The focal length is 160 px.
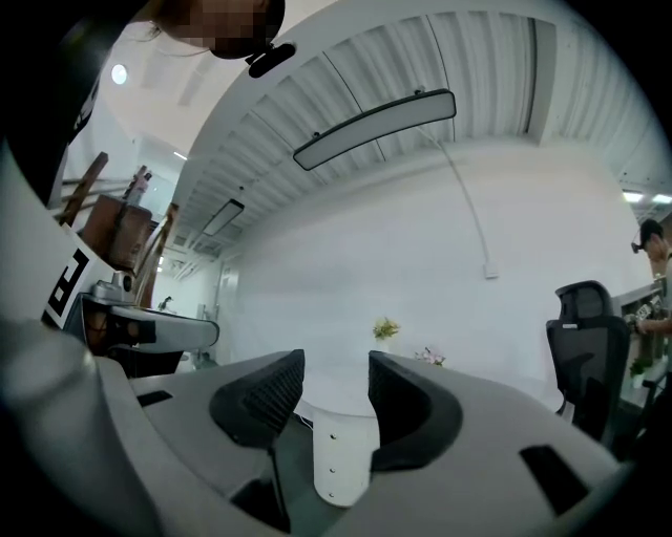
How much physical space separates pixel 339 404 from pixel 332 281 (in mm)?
985

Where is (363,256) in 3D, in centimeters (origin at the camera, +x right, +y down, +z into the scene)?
(21.4, -9.4, 124.3)

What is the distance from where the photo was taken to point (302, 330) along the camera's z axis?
4.411 ft

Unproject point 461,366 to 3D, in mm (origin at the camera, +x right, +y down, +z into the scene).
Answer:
(727, 576, 692)

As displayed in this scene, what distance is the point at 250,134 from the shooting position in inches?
42.58

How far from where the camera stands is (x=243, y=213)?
223.9cm

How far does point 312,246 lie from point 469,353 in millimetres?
1522

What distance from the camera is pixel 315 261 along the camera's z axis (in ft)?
4.900

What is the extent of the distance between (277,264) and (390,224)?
1.303 meters

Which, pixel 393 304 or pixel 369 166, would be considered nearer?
pixel 393 304

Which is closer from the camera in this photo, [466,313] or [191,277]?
[466,313]

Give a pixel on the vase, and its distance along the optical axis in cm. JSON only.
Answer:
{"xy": [384, 344], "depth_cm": 76.2}

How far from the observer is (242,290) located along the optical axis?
2108 millimetres

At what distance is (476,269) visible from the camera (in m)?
0.797

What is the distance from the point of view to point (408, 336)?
91.2 cm

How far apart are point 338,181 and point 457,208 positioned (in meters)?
1.240

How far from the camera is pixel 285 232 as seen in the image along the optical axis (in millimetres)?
1901

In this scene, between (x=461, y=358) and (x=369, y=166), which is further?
(x=369, y=166)
